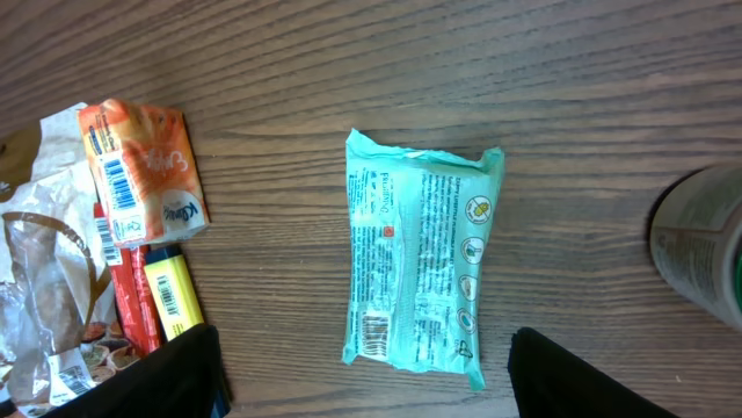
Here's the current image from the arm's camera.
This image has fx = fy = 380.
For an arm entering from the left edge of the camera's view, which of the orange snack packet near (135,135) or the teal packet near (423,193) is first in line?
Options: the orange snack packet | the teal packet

the orange snack packet

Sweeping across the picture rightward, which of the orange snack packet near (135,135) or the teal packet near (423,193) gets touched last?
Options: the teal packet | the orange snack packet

the teal packet

